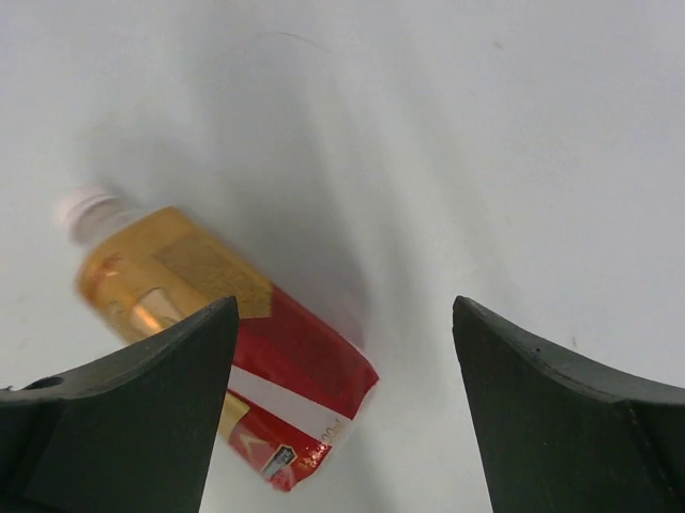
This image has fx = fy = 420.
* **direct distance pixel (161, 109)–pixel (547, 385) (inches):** 10.0
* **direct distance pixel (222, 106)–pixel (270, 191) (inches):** 2.3
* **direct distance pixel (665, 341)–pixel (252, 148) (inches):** 9.7
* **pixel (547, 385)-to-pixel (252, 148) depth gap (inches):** 6.4
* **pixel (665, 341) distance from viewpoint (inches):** 8.5
